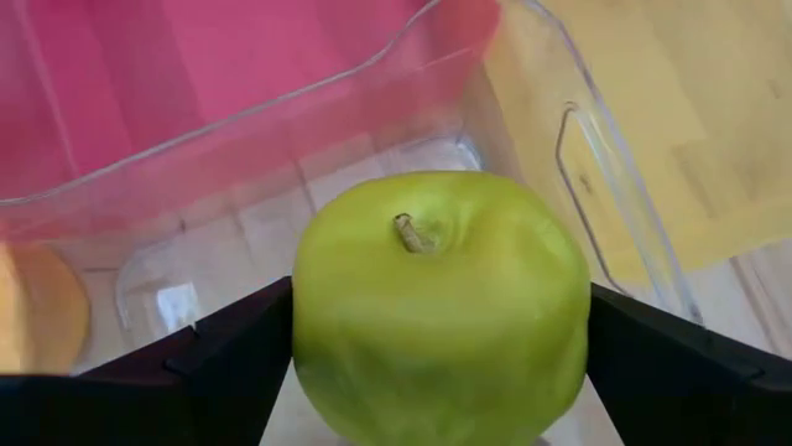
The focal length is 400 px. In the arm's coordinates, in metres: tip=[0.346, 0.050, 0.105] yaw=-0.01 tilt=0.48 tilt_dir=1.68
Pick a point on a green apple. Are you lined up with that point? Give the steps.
Green apple: pixel (441, 325)
Going straight down, the gripper lands at: (435, 292)
Offset right in the image ~ -0.001 m
Offset up in the image ~ -0.004 m
Image right, in the arm's axes = (cos(yaw), sin(yaw)) = (cos(-0.01), sin(-0.01)) = (1.000, -0.010)
Image up, in the arm's axes = (-sin(yaw), cos(yaw)) = (0.010, 1.000)
Move = offset right * image right + offset up * image up = -0.001 * (1.000, -0.010) + (-0.004) * (0.010, 1.000) = (-0.001, -0.004) m
Goal = tip + move = (0.346, 0.050) + (-0.001, -0.004) = (0.345, 0.046) m
Distance to move = sqrt((-0.001)**2 + (-0.004)**2) = 0.004 m
Lined up (within 0.02 m)? 0.004 < 0.02, so yes
